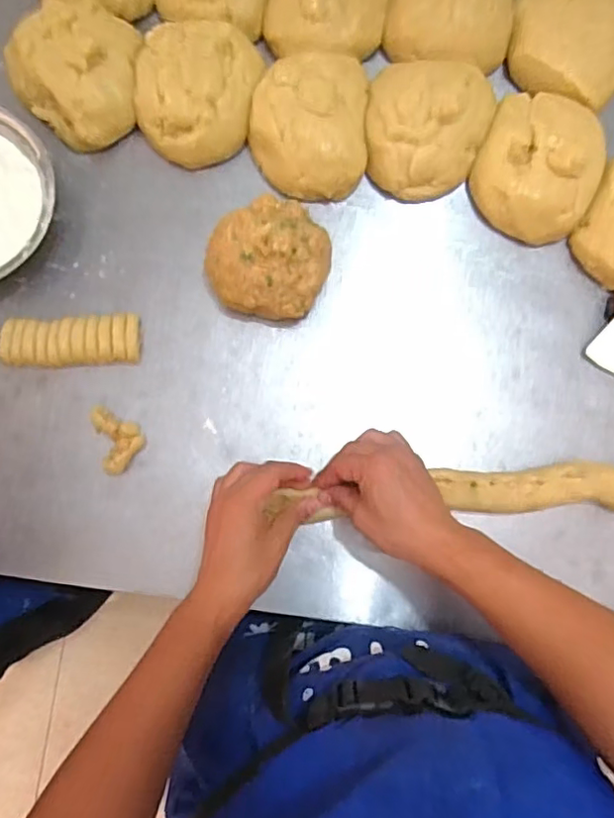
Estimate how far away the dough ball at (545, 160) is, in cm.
61.4
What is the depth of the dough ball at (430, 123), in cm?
60.7
